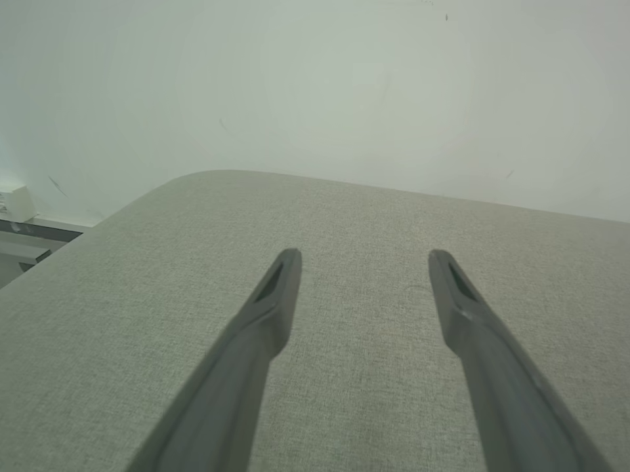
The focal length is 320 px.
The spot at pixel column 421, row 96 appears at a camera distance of 0.566 meters.
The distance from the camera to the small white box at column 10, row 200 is 0.865 meters.
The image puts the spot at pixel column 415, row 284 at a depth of 0.272 meters.
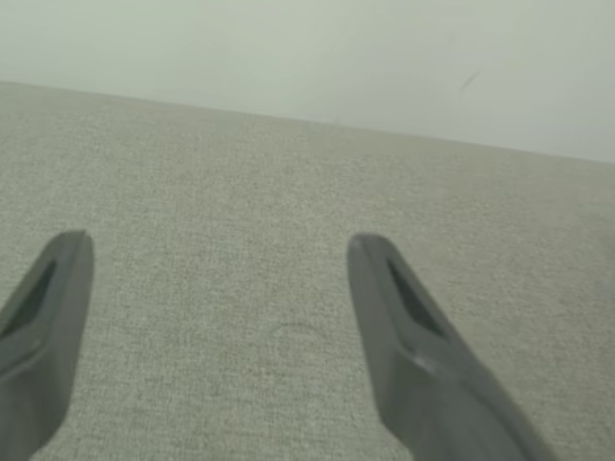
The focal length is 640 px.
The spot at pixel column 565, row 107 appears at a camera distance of 0.694 meters.
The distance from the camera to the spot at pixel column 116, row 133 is 0.392 meters.
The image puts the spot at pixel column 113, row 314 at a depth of 0.253 meters.
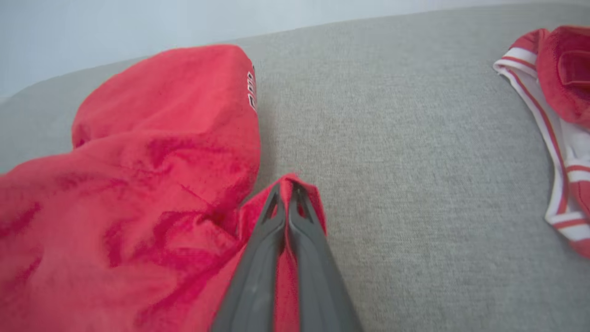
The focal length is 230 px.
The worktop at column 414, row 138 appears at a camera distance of 0.168 meters.
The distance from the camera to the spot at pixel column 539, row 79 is 0.155 meters.
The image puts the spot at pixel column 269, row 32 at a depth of 0.477 meters.
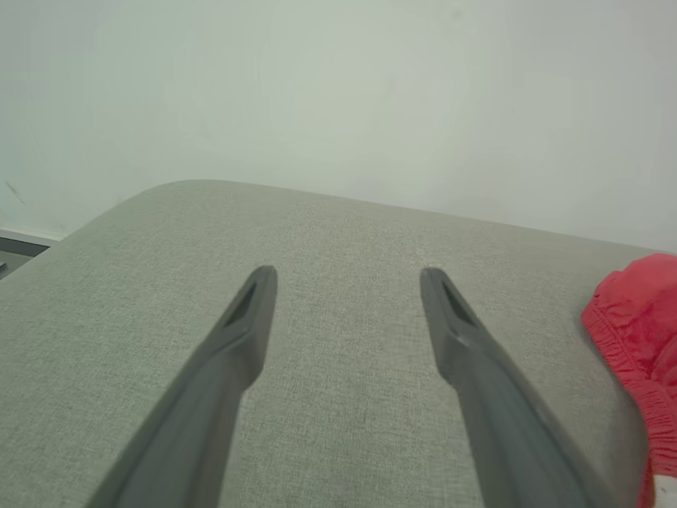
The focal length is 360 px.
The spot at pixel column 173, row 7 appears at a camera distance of 0.564 meters.
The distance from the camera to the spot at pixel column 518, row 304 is 0.305 meters.
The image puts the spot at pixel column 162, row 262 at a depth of 0.320 meters.
